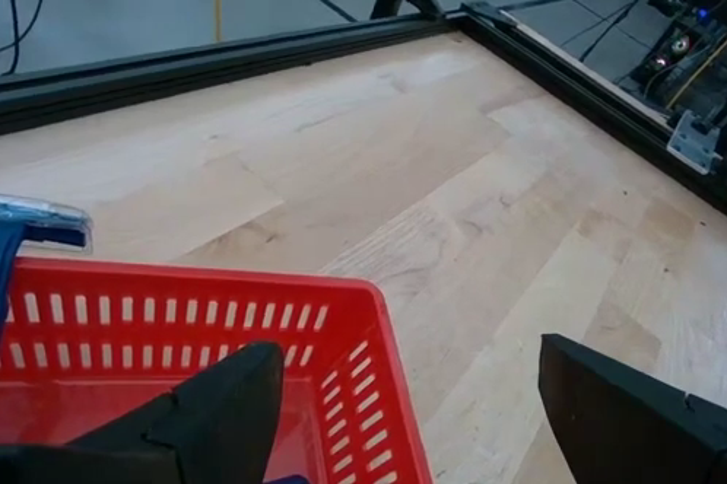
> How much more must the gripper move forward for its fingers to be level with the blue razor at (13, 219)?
4.1 centimeters along the approach axis.
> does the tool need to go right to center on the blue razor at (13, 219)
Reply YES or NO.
NO.
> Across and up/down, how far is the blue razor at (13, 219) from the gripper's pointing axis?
It's 11.7 centimeters to the left and 2.1 centimeters up.
